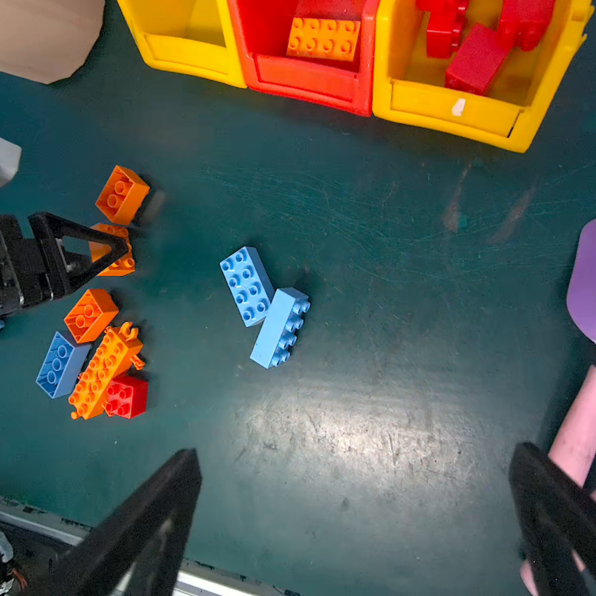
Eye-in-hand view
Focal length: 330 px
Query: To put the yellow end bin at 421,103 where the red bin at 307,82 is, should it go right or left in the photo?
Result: Left
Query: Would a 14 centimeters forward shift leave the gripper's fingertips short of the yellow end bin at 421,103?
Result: Yes
